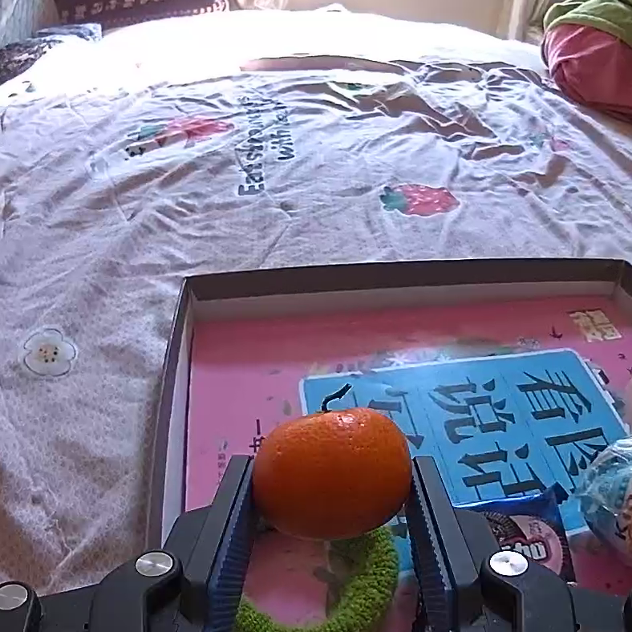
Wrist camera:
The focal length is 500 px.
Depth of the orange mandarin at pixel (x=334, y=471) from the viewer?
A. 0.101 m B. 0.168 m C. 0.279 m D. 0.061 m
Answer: A. 0.101 m
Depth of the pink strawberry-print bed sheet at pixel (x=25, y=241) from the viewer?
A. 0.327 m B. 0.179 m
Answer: A. 0.327 m
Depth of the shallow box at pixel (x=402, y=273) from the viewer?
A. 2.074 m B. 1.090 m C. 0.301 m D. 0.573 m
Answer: C. 0.301 m
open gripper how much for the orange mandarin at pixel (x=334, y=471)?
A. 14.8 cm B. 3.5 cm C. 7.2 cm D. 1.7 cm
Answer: B. 3.5 cm
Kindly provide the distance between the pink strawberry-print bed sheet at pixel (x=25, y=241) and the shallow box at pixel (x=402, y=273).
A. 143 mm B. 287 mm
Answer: B. 287 mm
